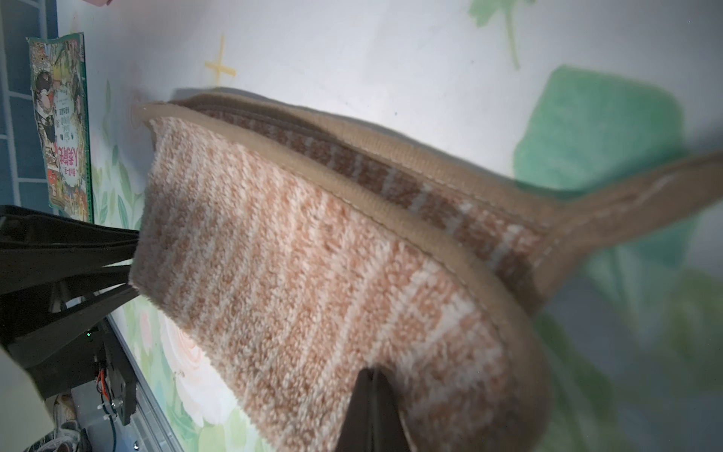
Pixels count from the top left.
Estimate how far from the lens pixel (x=138, y=20) is. [cm] Round it. Digits only.
Answer: 20
Say which is more distant from the camera: pixel (x=546, y=293) or pixel (x=285, y=141).
Answer: pixel (x=285, y=141)
I'm trying to tell which is farther from the camera, pixel (x=203, y=360) or pixel (x=446, y=179).
Answer: pixel (x=203, y=360)
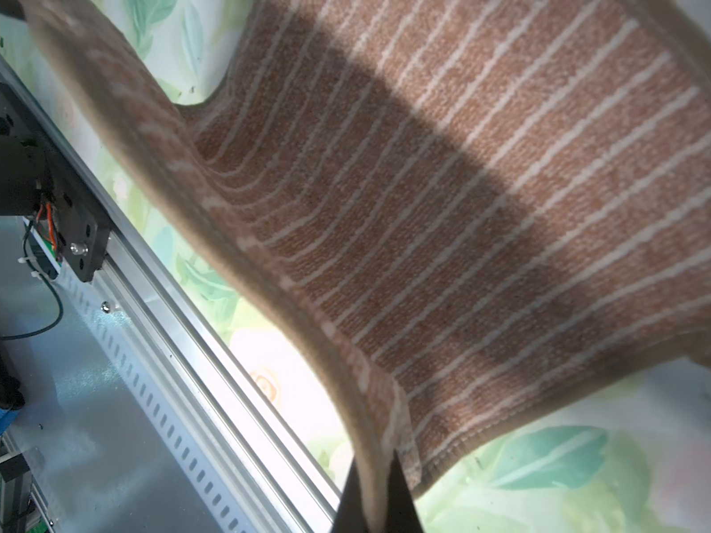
Estimate how far from the lens pixel (x=662, y=430) is. [cm] Round it. Digits only.
Answer: 10
Say which is more distant from the camera: pixel (x=166, y=281) or pixel (x=601, y=203).
Answer: pixel (x=166, y=281)
I'm trying to tell which is farther from the camera, pixel (x=552, y=234) or pixel (x=34, y=85).
Answer: pixel (x=34, y=85)
